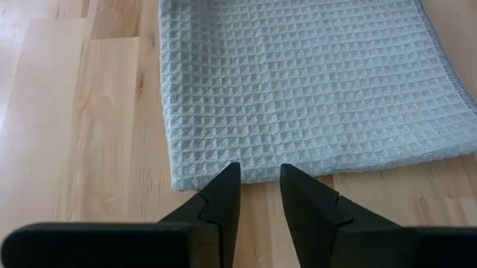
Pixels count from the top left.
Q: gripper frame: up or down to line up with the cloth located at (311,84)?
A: up
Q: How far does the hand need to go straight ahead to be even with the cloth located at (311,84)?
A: 8.0 centimetres
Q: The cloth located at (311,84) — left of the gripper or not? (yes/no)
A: no
